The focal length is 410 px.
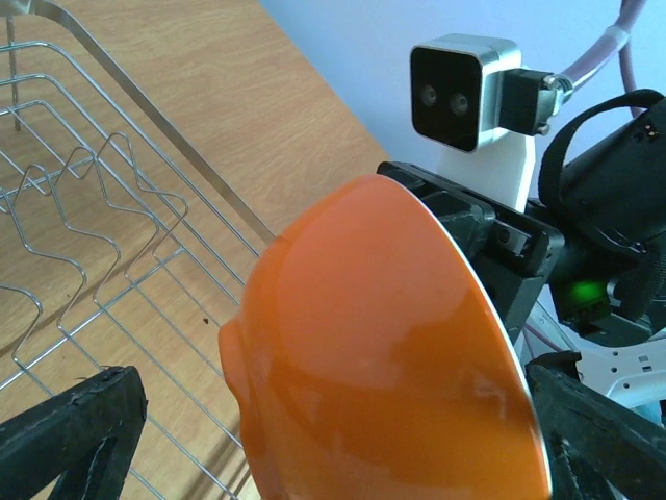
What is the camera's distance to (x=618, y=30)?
6.64 inches

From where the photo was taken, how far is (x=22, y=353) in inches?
11.15

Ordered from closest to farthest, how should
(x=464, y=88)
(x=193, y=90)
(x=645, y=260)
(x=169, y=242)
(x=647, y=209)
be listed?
(x=464, y=88)
(x=647, y=209)
(x=645, y=260)
(x=169, y=242)
(x=193, y=90)

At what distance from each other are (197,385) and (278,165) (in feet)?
0.953

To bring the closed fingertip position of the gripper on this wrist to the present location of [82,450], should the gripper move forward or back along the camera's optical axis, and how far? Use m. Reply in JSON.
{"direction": "back", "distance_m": 0.023}

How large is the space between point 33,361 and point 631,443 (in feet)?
1.118

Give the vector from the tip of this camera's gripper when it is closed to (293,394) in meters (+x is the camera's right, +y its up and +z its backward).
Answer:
(-0.009, 0.001, 0.005)

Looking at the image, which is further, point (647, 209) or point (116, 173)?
point (116, 173)

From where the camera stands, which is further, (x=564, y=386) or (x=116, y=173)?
(x=116, y=173)

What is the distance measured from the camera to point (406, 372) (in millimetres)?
85

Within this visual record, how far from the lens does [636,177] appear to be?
195 mm

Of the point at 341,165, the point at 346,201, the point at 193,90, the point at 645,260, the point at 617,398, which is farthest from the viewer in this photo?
the point at 341,165

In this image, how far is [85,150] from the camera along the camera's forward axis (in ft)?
1.231

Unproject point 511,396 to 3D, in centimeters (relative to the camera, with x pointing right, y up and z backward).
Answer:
(3.5, -2.9, -7.9)

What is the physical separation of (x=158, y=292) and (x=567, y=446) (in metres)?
0.344

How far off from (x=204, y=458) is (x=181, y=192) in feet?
0.825

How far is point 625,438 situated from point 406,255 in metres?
0.050

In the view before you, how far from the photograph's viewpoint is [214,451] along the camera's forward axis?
333 millimetres

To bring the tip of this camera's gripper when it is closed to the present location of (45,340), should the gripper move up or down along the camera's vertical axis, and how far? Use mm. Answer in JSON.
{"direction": "down", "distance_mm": 34}

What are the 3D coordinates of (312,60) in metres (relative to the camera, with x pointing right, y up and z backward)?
(-0.031, 0.334, -0.730)

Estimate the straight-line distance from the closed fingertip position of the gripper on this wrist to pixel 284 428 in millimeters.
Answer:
14

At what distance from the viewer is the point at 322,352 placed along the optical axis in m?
0.090

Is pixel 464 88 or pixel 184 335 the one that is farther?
pixel 184 335

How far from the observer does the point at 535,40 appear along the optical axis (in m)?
0.571

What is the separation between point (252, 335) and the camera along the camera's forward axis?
0.102 metres

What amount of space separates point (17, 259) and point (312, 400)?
0.319m

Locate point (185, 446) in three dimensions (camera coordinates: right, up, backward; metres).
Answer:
(-0.114, -0.158, -0.321)
